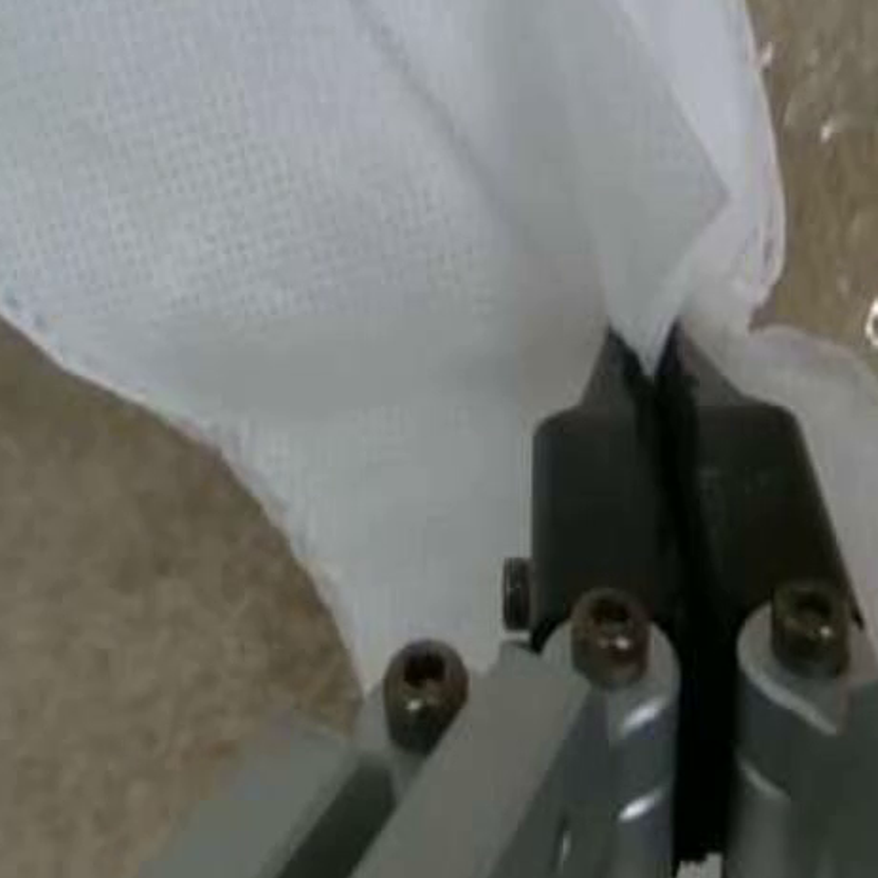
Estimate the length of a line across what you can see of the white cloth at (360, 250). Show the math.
Physical size ~ 11.4 cm
Opposite edges: (116, 392), (748, 27)
Size in pixels = sqrt((748 - 116)**2 + (392 - 27)**2) = 730 px
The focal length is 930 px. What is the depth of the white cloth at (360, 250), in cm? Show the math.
Distance = focal length * physical size / size in pixels = 930 * 11.4 / 730 = 14.5 cm
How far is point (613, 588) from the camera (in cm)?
10.1
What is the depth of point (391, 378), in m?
0.158
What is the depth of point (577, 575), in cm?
10.2
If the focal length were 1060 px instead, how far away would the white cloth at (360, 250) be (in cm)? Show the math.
Distance = focal length * physical size / size in pixels = 1060 * 11.4 / 730 = 16.6 cm
